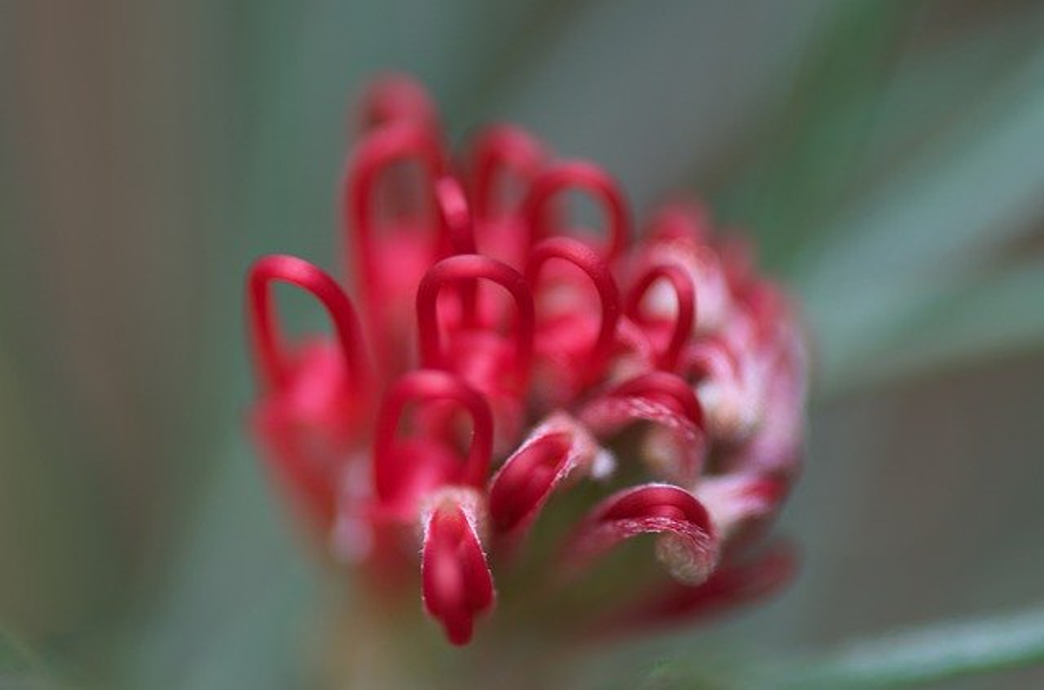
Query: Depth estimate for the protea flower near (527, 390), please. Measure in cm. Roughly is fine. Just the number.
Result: 14
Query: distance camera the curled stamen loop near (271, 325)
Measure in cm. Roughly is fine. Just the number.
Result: 14
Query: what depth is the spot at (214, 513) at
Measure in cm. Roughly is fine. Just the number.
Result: 17
